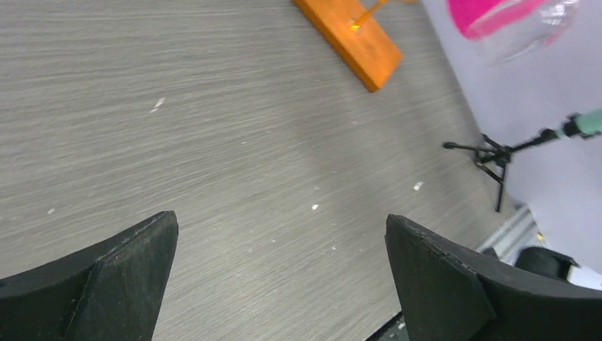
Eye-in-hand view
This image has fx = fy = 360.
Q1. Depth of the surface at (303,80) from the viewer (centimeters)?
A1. Roughly 55.5 centimeters.

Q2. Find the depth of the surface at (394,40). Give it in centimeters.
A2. About 72.4 centimeters.

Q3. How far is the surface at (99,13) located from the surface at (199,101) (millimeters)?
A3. I'd say 149 millimeters.

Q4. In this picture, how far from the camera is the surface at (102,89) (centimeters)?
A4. Its depth is about 38.1 centimeters.

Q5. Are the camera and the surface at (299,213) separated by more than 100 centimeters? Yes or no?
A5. no

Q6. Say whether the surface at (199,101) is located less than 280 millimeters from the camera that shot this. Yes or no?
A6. no

